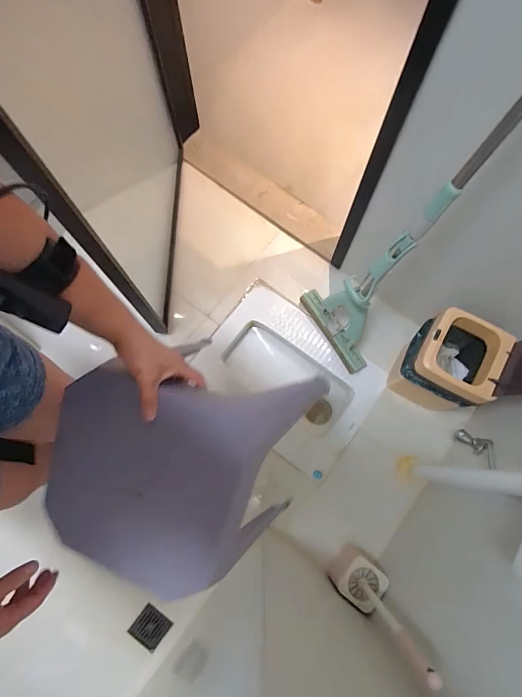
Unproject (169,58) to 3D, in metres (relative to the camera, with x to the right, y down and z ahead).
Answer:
(-0.314, -0.994, 1.348)

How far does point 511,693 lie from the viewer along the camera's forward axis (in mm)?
467

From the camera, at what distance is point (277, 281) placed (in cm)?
124.8

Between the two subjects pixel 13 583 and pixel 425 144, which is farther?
pixel 425 144

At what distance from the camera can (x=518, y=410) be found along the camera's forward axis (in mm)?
894

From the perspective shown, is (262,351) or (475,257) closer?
(475,257)

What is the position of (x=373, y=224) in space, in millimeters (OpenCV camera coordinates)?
(347, -360, 1068)

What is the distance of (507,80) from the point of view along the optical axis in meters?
0.687

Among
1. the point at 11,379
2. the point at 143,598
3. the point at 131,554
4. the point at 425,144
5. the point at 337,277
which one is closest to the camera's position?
the point at 131,554

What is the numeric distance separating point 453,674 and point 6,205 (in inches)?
37.89

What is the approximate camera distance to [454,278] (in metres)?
1.050

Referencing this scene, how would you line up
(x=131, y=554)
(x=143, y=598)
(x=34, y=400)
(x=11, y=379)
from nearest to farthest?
(x=131, y=554)
(x=11, y=379)
(x=34, y=400)
(x=143, y=598)

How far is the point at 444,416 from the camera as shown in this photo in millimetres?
1036

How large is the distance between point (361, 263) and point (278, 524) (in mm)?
905

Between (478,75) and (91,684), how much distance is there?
1734mm

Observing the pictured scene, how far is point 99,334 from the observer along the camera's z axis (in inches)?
16.98

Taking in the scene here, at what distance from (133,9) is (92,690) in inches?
79.03

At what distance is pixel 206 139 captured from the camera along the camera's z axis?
55.05 inches

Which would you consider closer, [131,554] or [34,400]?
[131,554]

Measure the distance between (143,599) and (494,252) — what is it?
145.5 cm

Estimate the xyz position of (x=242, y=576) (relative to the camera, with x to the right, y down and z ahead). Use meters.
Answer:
(-0.060, 0.764, 1.014)

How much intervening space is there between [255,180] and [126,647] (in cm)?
167.0

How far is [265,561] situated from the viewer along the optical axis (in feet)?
3.393
